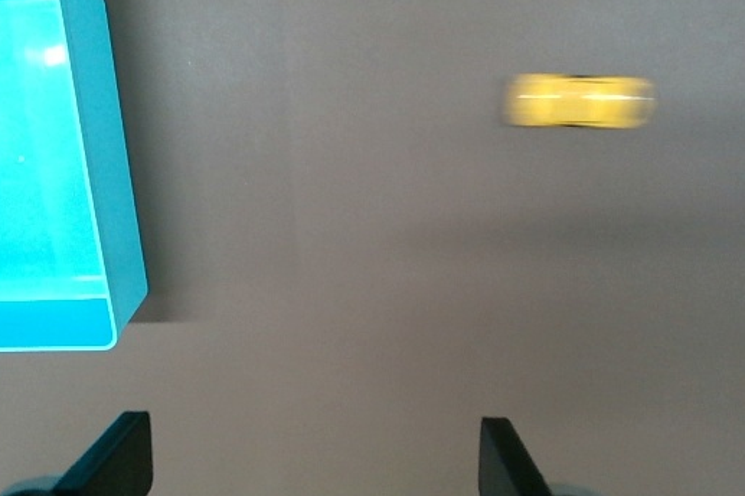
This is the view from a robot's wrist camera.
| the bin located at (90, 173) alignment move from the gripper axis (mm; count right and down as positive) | -210, -88 |
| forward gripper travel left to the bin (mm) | 310 |
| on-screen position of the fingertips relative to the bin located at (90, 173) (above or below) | below |
